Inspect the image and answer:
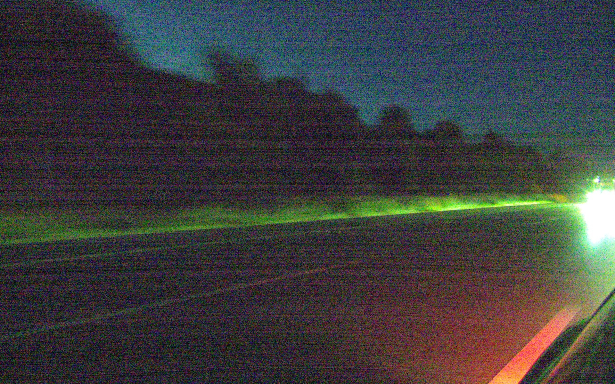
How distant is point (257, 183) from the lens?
57.3ft

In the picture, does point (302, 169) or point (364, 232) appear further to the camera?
point (302, 169)

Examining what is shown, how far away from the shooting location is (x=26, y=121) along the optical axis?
1198cm

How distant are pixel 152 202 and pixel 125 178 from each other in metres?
2.25

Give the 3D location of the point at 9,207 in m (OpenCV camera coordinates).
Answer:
(-8.80, 0.56, 9.52)

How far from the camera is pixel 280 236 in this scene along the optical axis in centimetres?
985

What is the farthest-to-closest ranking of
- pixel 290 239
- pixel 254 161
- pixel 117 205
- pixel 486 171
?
pixel 486 171, pixel 254 161, pixel 117 205, pixel 290 239

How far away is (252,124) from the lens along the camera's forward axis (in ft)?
65.7

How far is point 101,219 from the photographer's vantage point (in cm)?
1057

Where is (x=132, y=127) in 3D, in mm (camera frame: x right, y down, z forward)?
(-7912, -2706, 14682)

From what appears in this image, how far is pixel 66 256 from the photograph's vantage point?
6817 mm

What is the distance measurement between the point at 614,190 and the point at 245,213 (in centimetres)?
5315

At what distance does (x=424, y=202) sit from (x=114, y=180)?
19.0m

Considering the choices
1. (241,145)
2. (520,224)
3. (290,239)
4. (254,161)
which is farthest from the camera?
(254,161)

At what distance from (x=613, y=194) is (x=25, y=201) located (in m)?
60.5

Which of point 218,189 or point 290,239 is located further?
point 218,189

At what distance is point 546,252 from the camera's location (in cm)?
765

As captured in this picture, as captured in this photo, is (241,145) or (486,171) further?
(486,171)

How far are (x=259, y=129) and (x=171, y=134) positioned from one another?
20.4ft

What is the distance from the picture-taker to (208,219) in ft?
40.1

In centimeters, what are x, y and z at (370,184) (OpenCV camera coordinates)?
(497, -29, 2362)

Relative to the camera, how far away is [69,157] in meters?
12.4

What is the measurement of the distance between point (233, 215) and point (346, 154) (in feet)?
48.8
